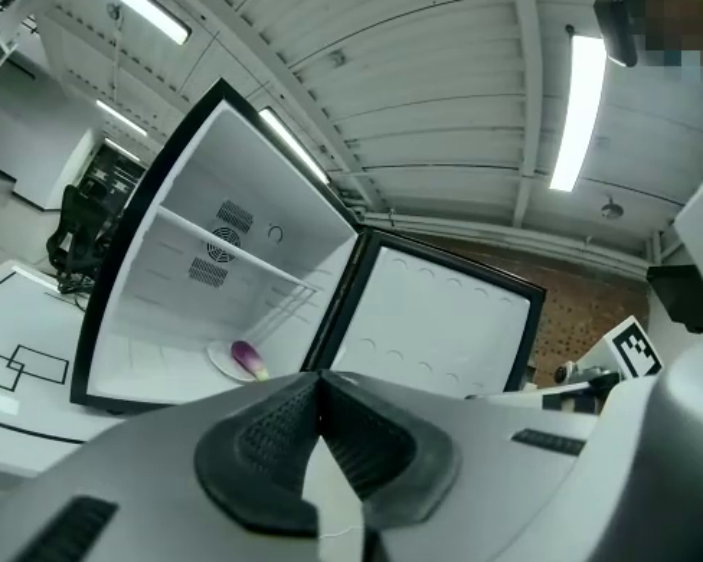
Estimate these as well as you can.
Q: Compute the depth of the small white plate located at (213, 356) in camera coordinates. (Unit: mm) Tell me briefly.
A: Looks like 412 millimetres.
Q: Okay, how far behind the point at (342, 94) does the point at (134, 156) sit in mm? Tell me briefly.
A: That's about 846 millimetres.
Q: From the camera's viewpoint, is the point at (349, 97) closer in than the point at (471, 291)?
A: No
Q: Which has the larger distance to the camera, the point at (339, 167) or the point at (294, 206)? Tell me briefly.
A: The point at (339, 167) lies farther out.
